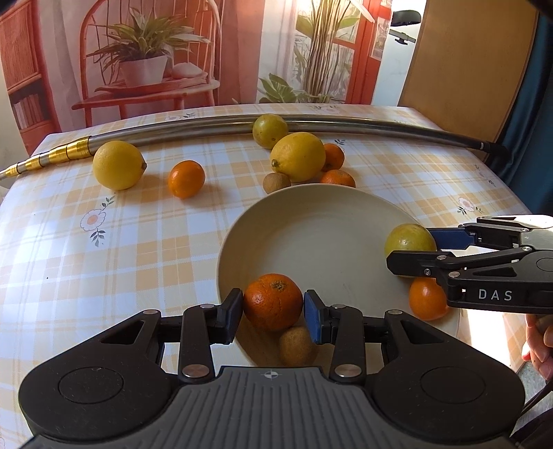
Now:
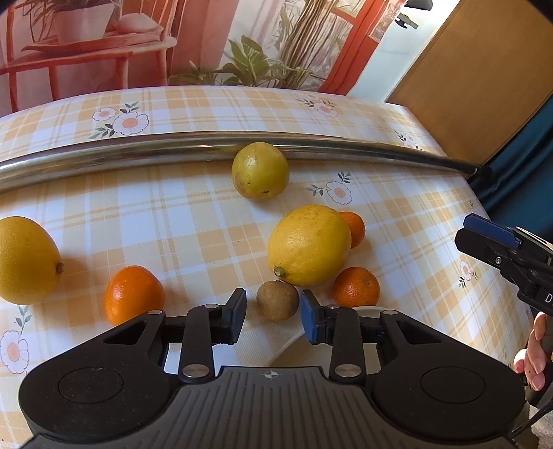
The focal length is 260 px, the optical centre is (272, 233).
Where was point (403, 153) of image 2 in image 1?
[391, 125]
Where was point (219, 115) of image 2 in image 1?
hidden
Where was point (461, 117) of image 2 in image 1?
[460, 104]
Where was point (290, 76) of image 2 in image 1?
hidden
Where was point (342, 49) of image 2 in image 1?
[351, 72]
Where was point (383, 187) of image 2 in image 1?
[374, 147]
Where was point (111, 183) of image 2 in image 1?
[178, 145]
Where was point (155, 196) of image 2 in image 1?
[205, 149]
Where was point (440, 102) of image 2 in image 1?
[439, 95]
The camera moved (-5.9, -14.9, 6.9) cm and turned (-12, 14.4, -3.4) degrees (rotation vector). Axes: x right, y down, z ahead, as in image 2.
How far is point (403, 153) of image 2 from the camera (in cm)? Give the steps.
In image 1: (391, 125)
Lens distortion: too large to triangulate
Depth ≈ 31.7 cm
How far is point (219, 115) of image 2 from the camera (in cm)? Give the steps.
In image 1: hidden, so can't triangulate
Depth ≈ 26.6 cm
